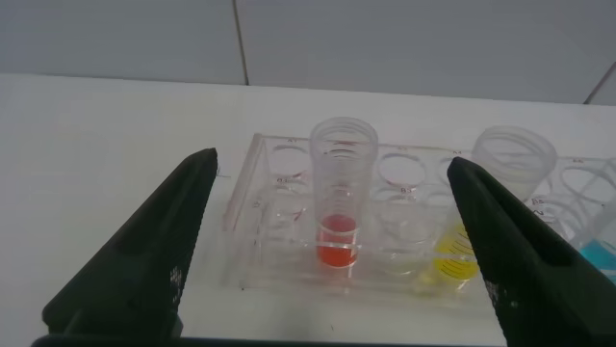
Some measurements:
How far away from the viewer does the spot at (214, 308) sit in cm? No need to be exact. 21cm
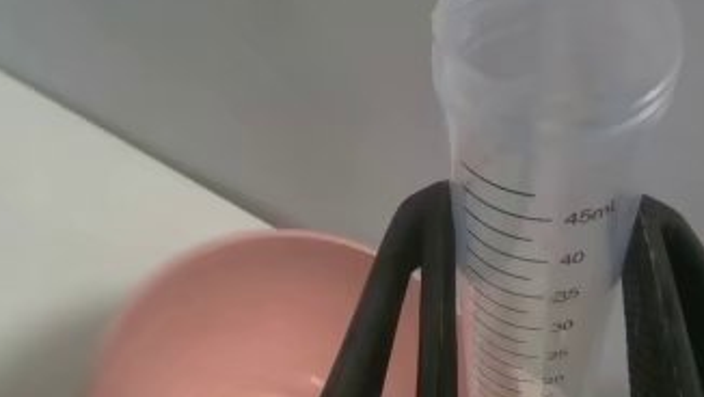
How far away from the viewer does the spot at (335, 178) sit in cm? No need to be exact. 31cm
